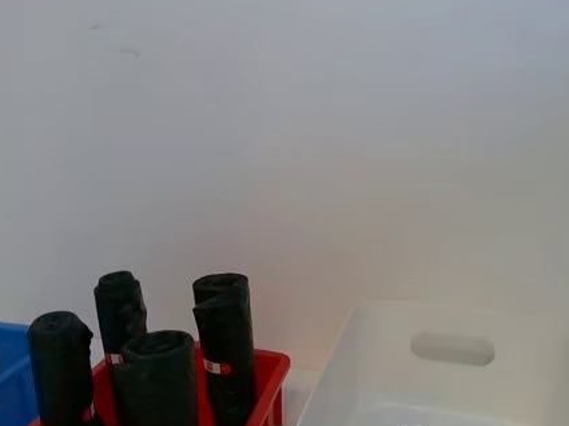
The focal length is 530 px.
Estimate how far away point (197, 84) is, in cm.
53.4
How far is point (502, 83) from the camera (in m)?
0.455
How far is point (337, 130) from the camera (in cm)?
51.0
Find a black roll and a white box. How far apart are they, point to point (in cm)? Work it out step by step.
Black roll: at (222, 295), depth ≈ 42.5 cm
White box: at (498, 386), depth ≈ 50.0 cm
Gap across the image ≈ 27.0 cm
Depth gap = 50.0 - 42.5 = 7.5 cm
Straight-line distance = √(gap across the image² + depth gap²) = √(27.0² + 7.5²) = 28.0 cm
